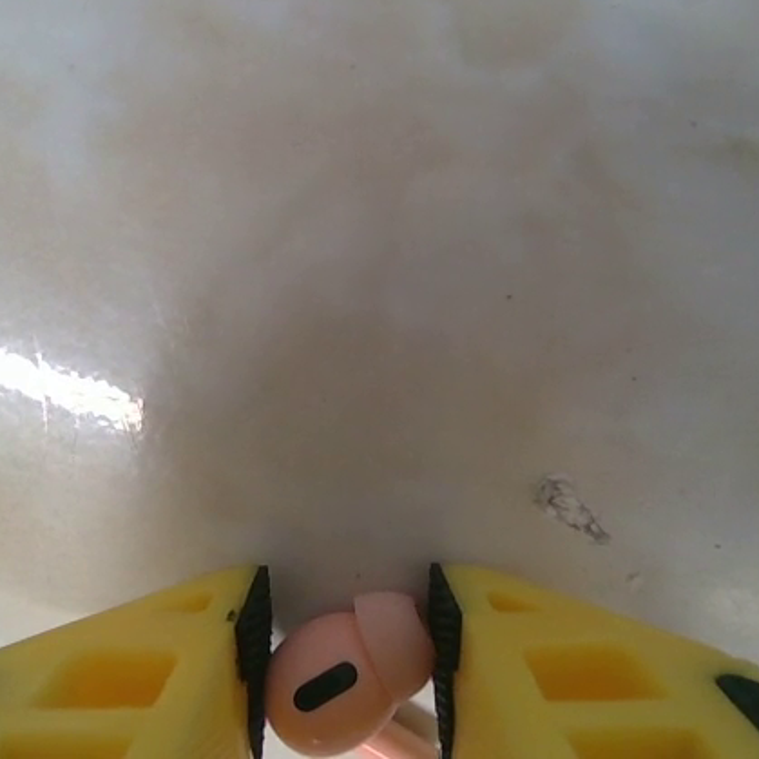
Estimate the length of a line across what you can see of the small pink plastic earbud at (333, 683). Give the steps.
True size ≈ 2.2 cm
Edge pixels: (269, 717), (427, 635)
Size in the image = √((427 - 269)² + (717 - 635)²) = 178 px
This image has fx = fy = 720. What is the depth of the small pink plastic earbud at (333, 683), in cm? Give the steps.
Distance from the camera = focal length · true size / size in the image = 720 · 2.2 / 178 = 8.9 cm
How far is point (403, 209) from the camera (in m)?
0.076
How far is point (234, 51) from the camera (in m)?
0.072
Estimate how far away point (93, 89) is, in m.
0.074
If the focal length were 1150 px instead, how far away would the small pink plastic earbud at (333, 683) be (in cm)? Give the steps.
Distance from the camera = focal length · true size / size in the image = 1150 · 2.2 / 178 = 14.2 cm
